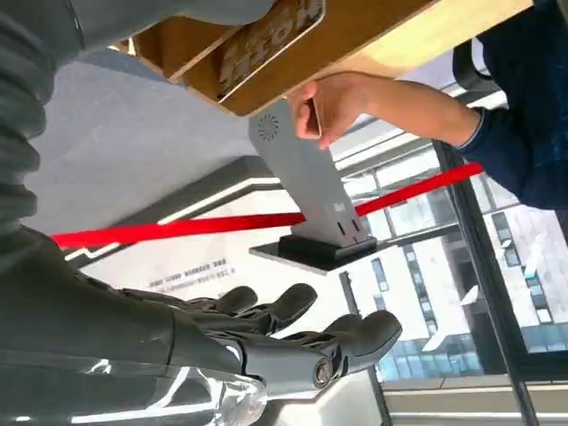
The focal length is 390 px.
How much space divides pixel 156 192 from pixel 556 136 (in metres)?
3.316

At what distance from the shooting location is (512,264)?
3225 mm

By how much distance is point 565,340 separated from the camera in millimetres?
2708

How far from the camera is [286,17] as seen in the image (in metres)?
0.132

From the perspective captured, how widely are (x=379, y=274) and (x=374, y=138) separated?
1373mm

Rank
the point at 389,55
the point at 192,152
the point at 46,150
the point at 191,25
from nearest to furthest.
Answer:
the point at 191,25
the point at 389,55
the point at 46,150
the point at 192,152

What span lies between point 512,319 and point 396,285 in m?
1.151

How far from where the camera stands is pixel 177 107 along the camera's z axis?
2.134 m

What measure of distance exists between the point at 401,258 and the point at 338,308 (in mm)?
787

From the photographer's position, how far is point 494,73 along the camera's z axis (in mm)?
750

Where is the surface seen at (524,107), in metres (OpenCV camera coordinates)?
(0.438, -0.191, 0.682)

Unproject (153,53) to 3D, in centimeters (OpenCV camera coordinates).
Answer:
(-5.8, -7.1, 17.2)

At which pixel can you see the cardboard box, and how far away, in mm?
(268, 40), 134 mm

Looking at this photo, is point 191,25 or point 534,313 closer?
point 191,25

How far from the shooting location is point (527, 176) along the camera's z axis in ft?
2.272

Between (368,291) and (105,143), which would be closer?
(105,143)

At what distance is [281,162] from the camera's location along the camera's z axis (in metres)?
1.310

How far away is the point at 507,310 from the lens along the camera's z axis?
280.9 centimetres
